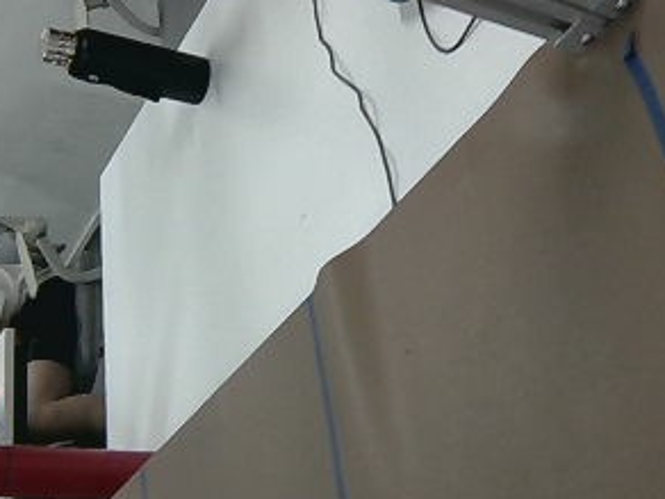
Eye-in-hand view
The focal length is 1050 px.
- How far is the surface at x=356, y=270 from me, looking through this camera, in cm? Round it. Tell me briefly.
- The z-distance from the camera to the surface at x=356, y=270 is 85 cm.
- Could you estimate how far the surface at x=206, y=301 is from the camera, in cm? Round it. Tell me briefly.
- Measured from the camera, the surface at x=206, y=301 is 139 cm away.
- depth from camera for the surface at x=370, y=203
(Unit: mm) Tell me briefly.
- In camera coordinates, the surface at x=370, y=203 has a depth of 1061 mm.
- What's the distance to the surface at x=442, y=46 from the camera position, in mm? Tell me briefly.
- From where the picture was taken, the surface at x=442, y=46 is about 982 mm away.
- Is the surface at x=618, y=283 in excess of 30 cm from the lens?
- yes
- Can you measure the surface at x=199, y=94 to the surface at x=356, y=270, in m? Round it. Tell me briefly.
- The surface at x=199, y=94 and the surface at x=356, y=270 are 0.72 m apart.
